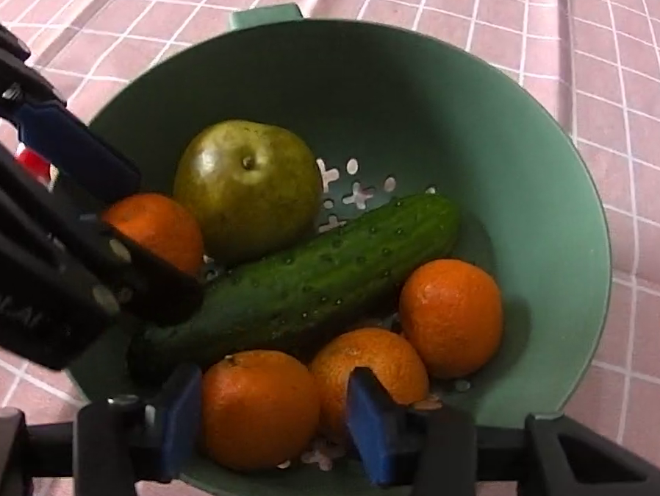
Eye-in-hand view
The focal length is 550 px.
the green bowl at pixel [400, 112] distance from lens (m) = 0.244
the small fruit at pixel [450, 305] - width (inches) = 1.6
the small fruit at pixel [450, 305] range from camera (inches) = 7.6
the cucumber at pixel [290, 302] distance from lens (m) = 0.202
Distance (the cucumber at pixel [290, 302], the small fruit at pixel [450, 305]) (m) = 0.059
